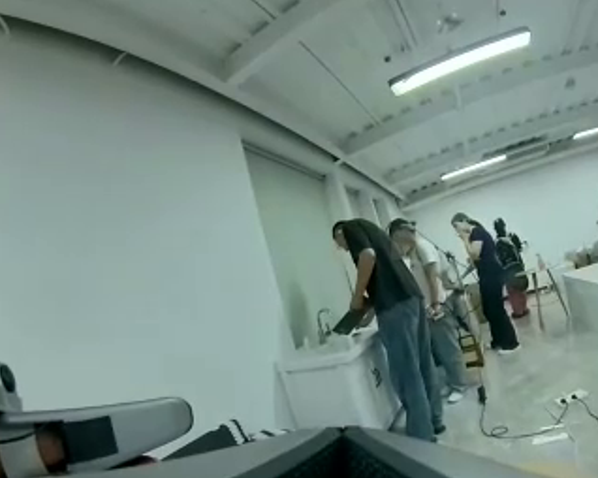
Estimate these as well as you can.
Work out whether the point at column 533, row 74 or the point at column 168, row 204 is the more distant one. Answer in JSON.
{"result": "point at column 533, row 74"}

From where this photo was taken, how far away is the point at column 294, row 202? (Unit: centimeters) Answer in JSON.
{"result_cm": 278}

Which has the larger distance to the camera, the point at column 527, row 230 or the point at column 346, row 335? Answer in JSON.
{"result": "point at column 527, row 230"}

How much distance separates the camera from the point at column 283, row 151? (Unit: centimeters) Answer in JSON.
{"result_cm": 276}

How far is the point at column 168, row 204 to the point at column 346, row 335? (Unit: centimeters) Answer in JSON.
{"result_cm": 125}

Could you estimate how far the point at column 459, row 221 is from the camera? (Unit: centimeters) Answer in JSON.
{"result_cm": 255}

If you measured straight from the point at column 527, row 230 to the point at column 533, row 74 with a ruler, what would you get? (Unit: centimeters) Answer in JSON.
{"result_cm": 229}

